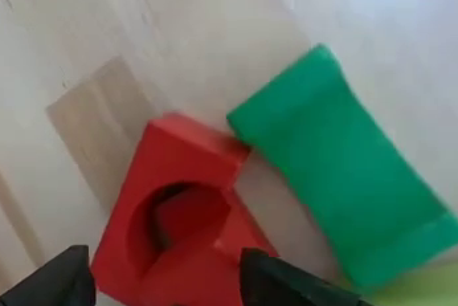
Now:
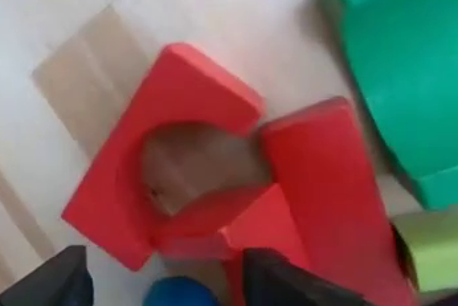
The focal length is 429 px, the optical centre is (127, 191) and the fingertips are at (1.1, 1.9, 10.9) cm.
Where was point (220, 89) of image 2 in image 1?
[209, 154]
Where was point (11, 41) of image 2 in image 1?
[31, 78]
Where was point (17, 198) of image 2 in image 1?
[26, 221]
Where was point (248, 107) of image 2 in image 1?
[233, 167]
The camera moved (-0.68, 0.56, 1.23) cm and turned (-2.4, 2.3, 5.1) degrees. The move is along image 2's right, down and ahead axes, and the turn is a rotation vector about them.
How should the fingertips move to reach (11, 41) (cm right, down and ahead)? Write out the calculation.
In image 1: (31, 78)
Lens distortion: small
With the camera's turn undone = (31, 78) rotated by (2.4, -2.3, -5.1) degrees = (1, 67)
Parallax in y = 67 - 41 = 26 px
Pixels from centre = 67 - 191 = -124 px
Depth = (focal length · move down - pixels from centre · move ahead) / parallax = (429 · 0.56 - (-124) · 1.23) / 26 = (240.24 - (-152.52)) / 26 = 392.76 / 26 = 15.1 cm
Right of the camera = (x - centre x) · depth / focal length = (11 - 127) · 15.1 / 429 = -4.1 cm
Down from the camera = (y - centre y) · depth / focal length = (41 - 191) · 15.1 / 429 = -5.3 cm
From the fingertips = (right, down, depth) - fingertips = (-4.1, -5.3, 15.1) - (1.1, 1.9, 10.9) = (-5.2, -7.2, 4.2) cm
Between the fingers? no
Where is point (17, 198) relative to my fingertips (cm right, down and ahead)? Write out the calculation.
In image 1: (26, 221)
Lens distortion: small, but the shift is too small to rely on once the turn is undone
Estimated depth ≈ 16.6 cm
Right of the camera = (x - centre x) · depth / focal length = (17 - 127) · 16.6 / 429 = -4.3 cm
Down from the camera = (y - centre y) · depth / focal length = (198 - 191) · 16.6 / 429 = 0.3 cm
From the fingertips = (right, down, depth) - fingertips = (-4.3, 0.3, 16.6) - (1.1, 1.9, 10.9) = (-5.4, -1.6, 5.7) cm
Between the fingers? no
